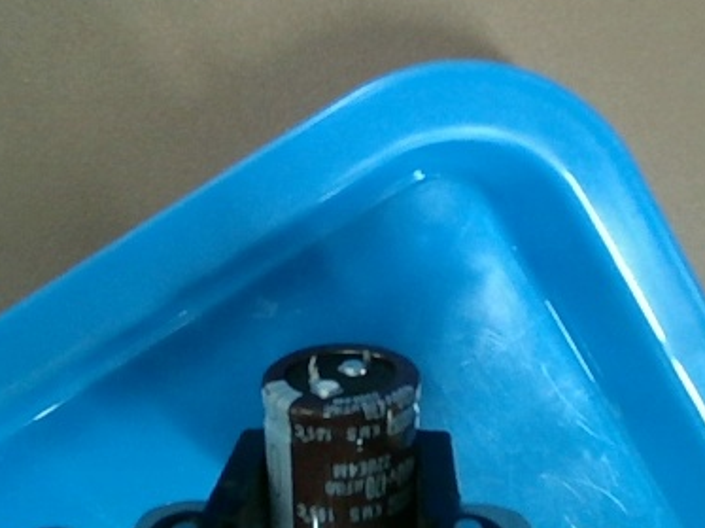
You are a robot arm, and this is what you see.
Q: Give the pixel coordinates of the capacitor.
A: 337,487
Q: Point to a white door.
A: no white door in view
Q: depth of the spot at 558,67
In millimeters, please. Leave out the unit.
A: 152
